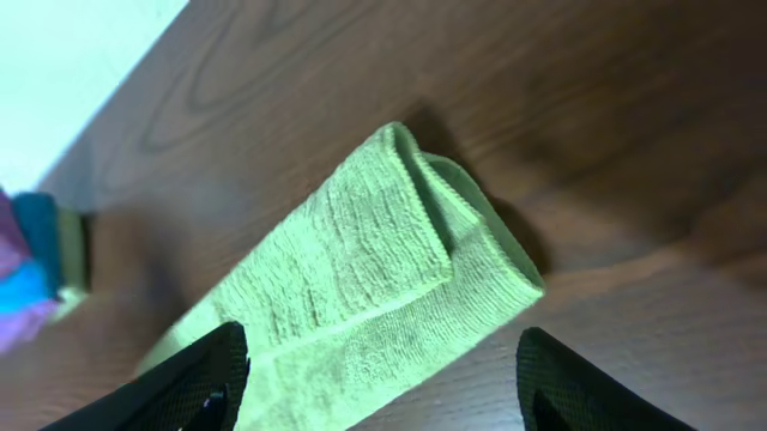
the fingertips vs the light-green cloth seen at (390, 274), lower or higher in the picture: lower
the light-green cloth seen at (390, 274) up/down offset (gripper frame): down 0.03 metres
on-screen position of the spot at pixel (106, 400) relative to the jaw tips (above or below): below
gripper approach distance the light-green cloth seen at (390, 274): 0.09 metres
